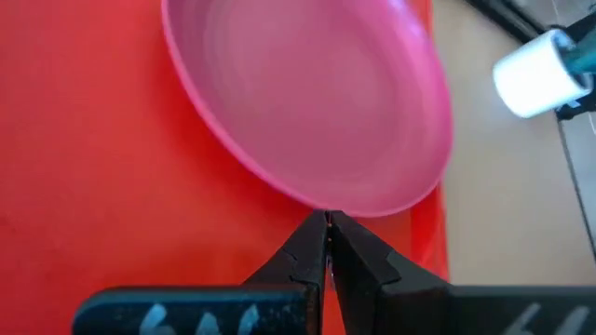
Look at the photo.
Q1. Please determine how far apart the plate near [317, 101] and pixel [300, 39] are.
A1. A straight line from the plate near [317, 101] to pixel [300, 39] would be 2.3 in long.

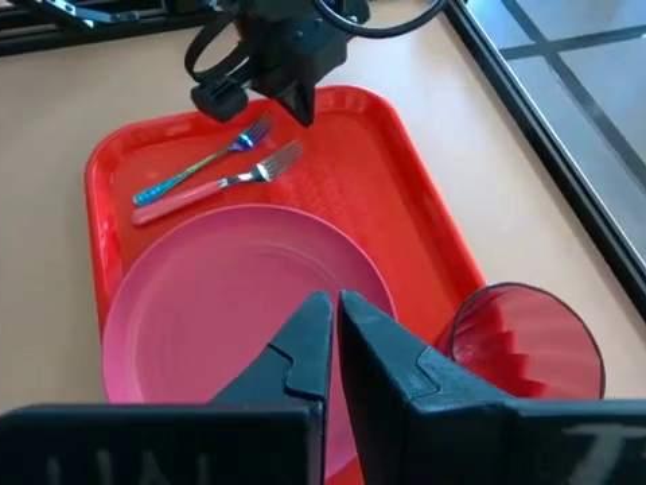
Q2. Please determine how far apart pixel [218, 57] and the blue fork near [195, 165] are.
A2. A straight line from pixel [218, 57] to the blue fork near [195, 165] would be 7.2 in long.

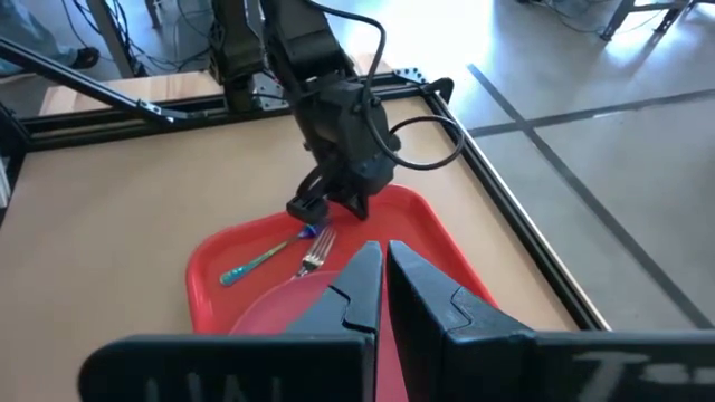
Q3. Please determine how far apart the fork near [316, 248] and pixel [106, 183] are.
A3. A straight line from the fork near [316, 248] to pixel [106, 183] would be 14.2 in long.

